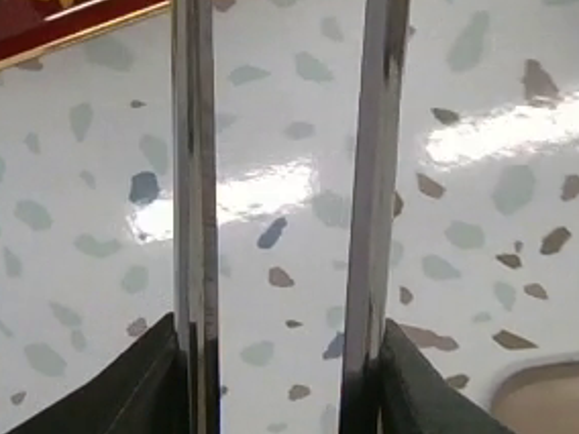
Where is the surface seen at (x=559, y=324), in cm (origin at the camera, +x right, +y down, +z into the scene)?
(11.1, 4.4, 32.2)

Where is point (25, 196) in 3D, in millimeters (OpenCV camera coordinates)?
(-107, -8, 326)

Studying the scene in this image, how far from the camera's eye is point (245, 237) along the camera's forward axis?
0.322 metres

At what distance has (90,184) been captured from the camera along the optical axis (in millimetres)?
321

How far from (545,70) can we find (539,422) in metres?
0.153

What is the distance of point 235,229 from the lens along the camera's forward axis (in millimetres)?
321

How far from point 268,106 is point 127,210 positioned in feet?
0.239

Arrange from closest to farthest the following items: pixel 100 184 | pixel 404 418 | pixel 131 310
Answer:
pixel 404 418
pixel 100 184
pixel 131 310

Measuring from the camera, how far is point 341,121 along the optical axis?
0.982 ft

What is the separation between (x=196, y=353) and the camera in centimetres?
13.5

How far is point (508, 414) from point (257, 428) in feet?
0.361

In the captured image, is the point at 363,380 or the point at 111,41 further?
the point at 111,41

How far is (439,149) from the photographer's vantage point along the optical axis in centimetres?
30.0

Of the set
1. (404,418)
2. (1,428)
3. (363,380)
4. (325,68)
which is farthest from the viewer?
(1,428)

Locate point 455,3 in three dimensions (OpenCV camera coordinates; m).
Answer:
(0.059, -0.076, 0.278)

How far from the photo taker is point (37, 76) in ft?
1.004

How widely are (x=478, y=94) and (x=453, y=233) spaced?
0.185 ft

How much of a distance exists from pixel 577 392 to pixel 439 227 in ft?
0.315

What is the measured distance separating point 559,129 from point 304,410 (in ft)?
0.532

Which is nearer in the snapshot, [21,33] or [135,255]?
[21,33]

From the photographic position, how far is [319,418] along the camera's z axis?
35.2 centimetres

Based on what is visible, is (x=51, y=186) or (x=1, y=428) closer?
(x=51, y=186)

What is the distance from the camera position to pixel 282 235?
32.0 centimetres
